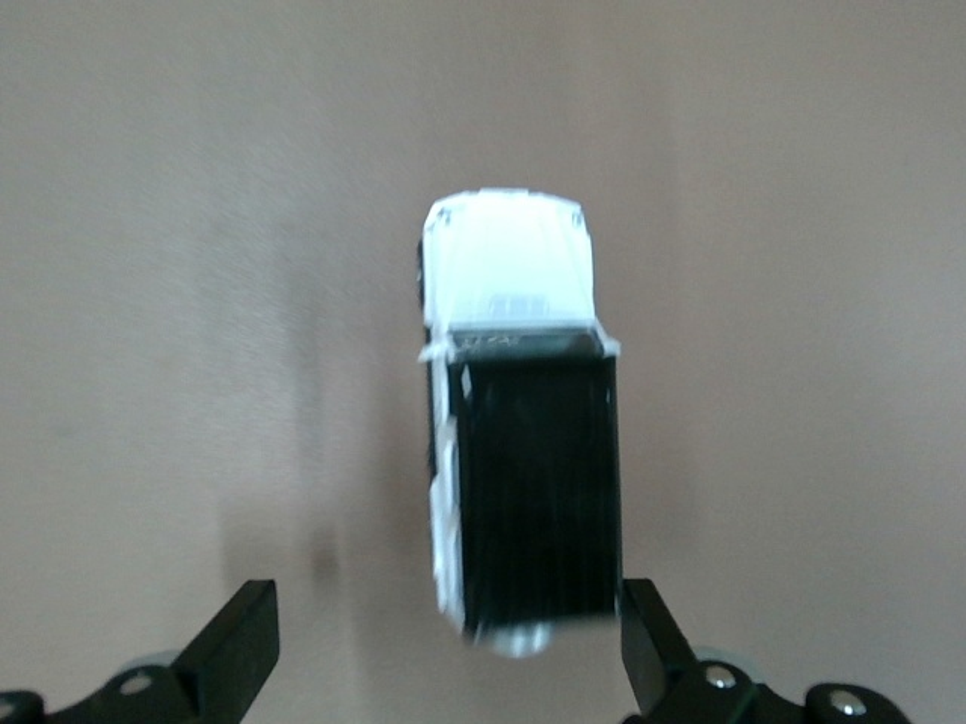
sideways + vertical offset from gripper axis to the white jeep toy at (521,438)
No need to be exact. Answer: Shift it 2 cm right and 5 cm up.
